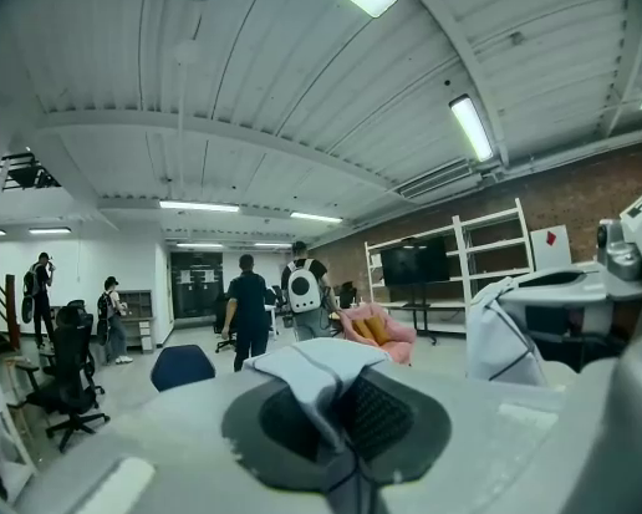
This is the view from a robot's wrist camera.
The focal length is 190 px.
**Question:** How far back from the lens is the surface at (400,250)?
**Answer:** approx. 318 centimeters

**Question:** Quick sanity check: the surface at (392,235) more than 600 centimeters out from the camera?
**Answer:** no

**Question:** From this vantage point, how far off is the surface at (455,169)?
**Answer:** approx. 232 centimeters

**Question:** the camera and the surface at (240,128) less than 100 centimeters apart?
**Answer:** no

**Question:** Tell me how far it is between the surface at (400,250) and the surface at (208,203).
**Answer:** approx. 320 centimeters

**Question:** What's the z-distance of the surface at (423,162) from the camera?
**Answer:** approx. 250 centimeters

